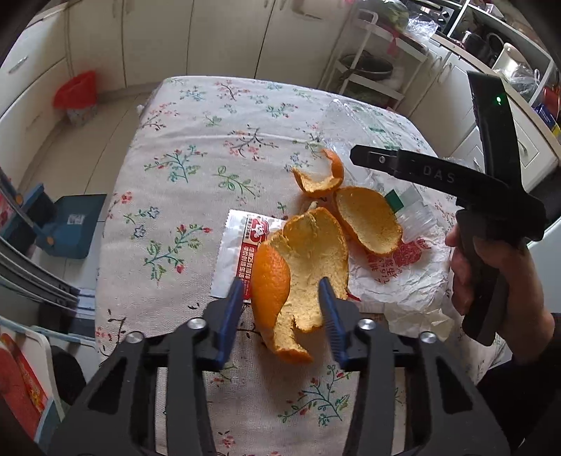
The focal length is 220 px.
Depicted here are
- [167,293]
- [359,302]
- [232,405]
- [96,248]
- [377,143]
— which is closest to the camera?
[232,405]

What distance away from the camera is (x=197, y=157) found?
180 mm

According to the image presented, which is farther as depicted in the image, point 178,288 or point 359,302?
point 359,302

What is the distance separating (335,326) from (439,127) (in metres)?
1.073

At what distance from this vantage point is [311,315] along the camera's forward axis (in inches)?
4.88

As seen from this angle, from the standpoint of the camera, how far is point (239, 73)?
36.31 inches

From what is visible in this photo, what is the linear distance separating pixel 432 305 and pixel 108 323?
233 millimetres

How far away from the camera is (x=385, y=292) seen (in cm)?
15.4

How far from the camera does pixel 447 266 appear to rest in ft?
0.491

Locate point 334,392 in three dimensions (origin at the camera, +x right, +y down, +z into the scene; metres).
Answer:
(0.038, 0.111, 0.112)

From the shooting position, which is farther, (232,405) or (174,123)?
(174,123)

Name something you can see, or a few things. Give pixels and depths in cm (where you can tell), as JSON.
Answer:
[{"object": "crumpled white paper", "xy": [403, 284], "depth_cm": 15.7}, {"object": "blue dustpan", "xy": [70, 224]}, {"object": "big curled orange peel", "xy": [301, 266], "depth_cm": 13.9}, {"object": "floral tablecloth", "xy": [196, 147], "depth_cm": 18.5}]

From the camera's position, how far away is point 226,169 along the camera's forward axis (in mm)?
182

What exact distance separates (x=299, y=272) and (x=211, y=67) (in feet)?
3.855

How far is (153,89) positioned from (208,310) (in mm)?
1303

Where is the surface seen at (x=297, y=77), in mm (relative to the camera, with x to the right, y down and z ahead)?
(104, -834, 983)

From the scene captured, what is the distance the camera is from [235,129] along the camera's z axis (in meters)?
0.211

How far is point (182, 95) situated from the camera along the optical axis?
8.72 inches
